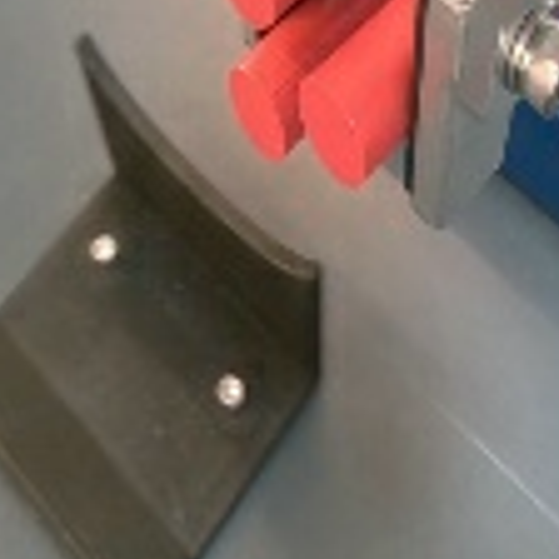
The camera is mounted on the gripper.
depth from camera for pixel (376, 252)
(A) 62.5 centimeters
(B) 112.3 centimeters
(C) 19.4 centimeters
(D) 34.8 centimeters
(D) 34.8 centimeters

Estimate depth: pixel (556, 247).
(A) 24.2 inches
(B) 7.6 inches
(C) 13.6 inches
(C) 13.6 inches

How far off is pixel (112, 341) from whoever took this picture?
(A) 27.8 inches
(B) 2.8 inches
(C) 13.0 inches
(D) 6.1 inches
(C) 13.0 inches

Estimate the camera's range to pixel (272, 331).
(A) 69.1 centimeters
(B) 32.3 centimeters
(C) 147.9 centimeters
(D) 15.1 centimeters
(B) 32.3 centimeters

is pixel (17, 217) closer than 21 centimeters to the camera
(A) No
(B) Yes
(A) No

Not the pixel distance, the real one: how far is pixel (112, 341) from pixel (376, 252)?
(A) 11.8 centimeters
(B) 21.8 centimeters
(A) 11.8 centimeters

